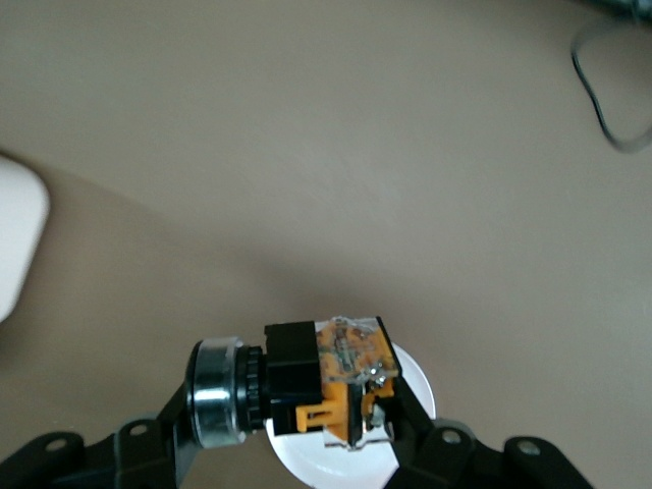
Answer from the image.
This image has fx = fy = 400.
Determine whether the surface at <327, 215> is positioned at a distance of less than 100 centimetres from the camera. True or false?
True

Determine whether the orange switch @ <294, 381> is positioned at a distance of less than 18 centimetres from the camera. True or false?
True

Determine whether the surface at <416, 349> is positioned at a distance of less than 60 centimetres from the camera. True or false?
True

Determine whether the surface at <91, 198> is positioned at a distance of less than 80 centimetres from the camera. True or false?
True

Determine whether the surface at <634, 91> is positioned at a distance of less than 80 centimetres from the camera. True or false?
True

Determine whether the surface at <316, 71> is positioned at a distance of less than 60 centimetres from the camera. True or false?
True

